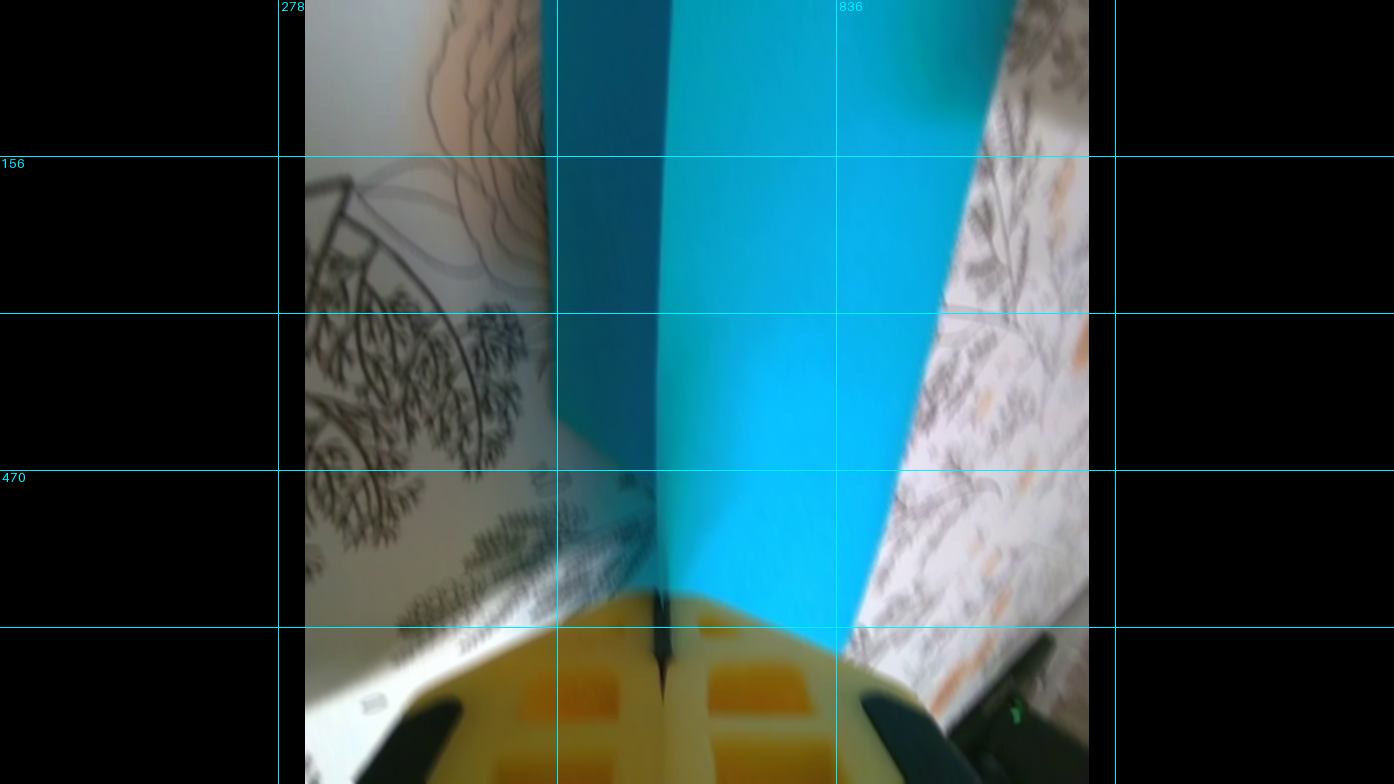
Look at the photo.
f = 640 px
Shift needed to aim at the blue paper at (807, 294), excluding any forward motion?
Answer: right by 2.7 centimeters; up by 3.8 centimeters
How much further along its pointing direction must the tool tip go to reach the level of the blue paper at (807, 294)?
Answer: 4.2 centimeters
